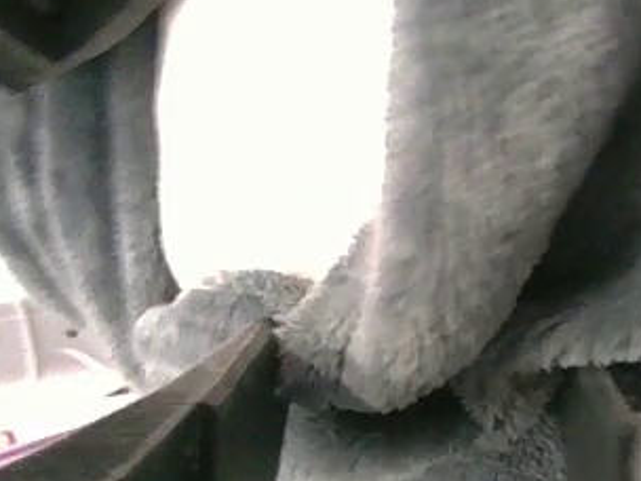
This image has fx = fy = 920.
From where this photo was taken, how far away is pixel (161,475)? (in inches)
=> 3.5
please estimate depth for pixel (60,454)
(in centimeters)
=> 9.0
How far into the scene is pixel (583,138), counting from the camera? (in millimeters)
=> 103
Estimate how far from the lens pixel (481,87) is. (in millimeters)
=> 99
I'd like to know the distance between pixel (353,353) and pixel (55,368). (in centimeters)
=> 45.0
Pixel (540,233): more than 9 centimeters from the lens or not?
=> Yes.
